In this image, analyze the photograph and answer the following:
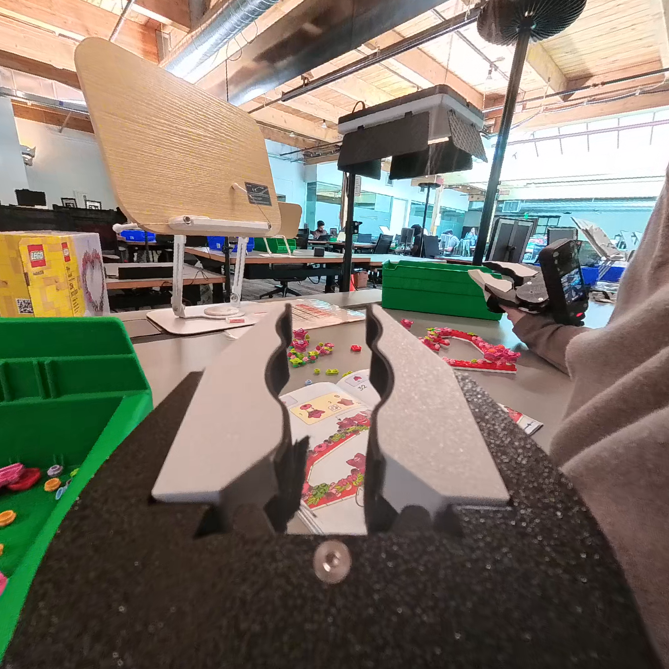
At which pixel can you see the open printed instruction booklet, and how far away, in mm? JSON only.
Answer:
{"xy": [331, 445], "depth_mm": 244}

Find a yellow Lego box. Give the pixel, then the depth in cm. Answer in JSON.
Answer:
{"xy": [42, 275], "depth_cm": 30.5}

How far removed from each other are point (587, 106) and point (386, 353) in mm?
7288

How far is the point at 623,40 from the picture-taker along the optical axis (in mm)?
4082

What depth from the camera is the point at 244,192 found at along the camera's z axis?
0.599 m

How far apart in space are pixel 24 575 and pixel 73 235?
1.287 feet

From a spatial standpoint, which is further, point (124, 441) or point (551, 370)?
point (551, 370)

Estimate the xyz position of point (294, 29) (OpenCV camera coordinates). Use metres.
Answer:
(-0.386, -2.896, 3.098)

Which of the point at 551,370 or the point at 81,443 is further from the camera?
the point at 551,370

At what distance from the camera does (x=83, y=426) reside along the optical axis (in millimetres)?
208

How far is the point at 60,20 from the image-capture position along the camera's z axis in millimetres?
3848

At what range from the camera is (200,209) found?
0.507m

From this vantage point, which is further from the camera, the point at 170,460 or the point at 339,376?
the point at 339,376

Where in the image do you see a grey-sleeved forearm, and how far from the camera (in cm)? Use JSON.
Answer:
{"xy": [542, 337], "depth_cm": 48.5}

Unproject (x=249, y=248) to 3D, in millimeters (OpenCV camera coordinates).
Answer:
(-595, -597, 2253)

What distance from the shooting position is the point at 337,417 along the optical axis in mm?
279

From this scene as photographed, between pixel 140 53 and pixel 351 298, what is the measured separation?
571.8 centimetres

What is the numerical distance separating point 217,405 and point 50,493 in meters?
0.193

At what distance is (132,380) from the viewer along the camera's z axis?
0.214 metres

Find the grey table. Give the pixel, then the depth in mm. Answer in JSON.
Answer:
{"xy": [178, 354], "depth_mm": 416}

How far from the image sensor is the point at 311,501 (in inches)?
7.78
